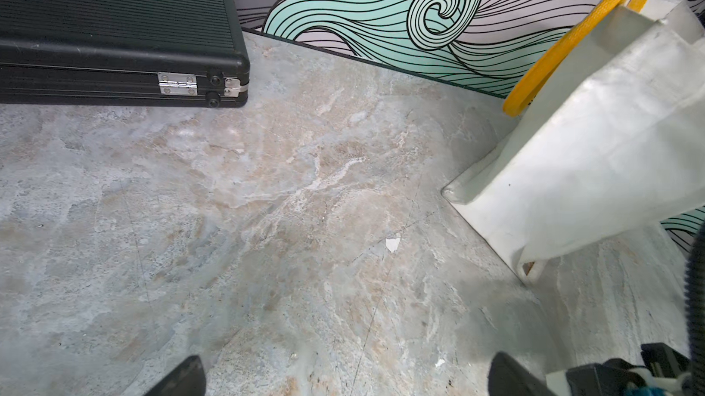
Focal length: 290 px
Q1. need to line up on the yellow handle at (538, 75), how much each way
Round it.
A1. right 0.20 meters, up 0.06 meters

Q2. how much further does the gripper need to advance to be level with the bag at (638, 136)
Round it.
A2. around 0.18 meters

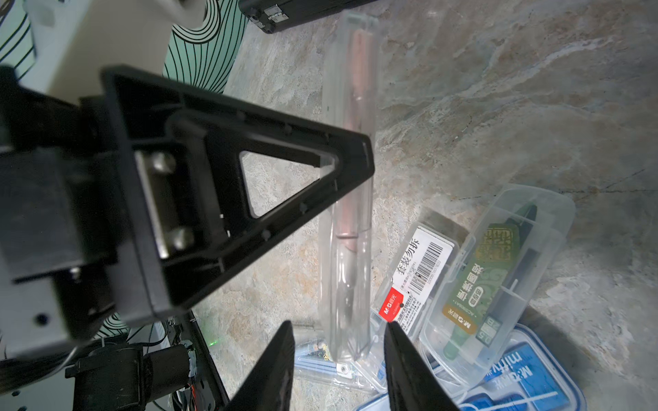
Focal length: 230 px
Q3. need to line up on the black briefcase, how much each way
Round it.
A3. left 0.09 meters, up 0.17 meters

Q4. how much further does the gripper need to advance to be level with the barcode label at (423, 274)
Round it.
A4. around 0.08 meters

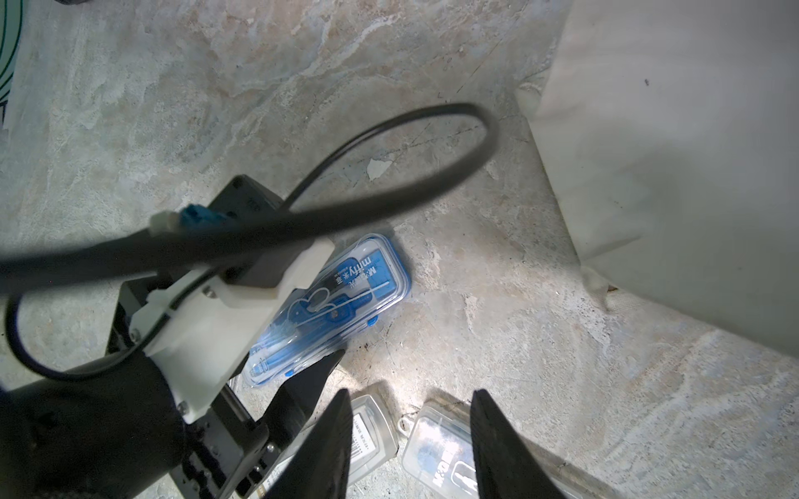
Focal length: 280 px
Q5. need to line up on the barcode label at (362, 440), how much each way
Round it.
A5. left 0.03 meters, down 0.12 meters

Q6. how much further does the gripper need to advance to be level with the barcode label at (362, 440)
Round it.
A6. around 0.06 meters

